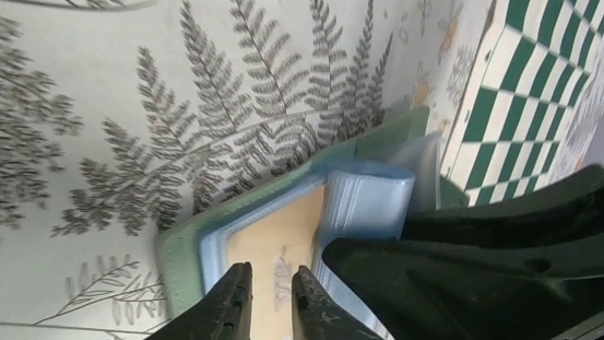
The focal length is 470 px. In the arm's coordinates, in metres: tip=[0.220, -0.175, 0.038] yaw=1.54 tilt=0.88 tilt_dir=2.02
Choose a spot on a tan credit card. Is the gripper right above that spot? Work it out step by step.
Tan credit card: pixel (275, 242)
Where the gripper would land: (224, 247)
Offset right in the picture ~ 0.025 m
Offset up in the picture ~ -0.009 m
Picture right, in the arm's axes = (cos(yaw), sin(yaw)) = (cos(1.54), sin(1.54)) = (0.031, 1.000)
Picture up, in the arm's axes = (-sin(yaw), cos(yaw)) = (-1.000, 0.031)
Move = offset right * picture right + offset up * picture up = 0.025 * (0.031, 1.000) + (-0.009) * (-1.000, 0.031) = (0.010, 0.025) m
New position = tip + move = (0.220, -0.175) + (0.010, 0.025) = (0.230, -0.150) m
Length of the move = sqrt(0.010**2 + 0.025**2) = 0.027 m
Lined up (within 0.02 m)? 0.027 >= 0.02, so no
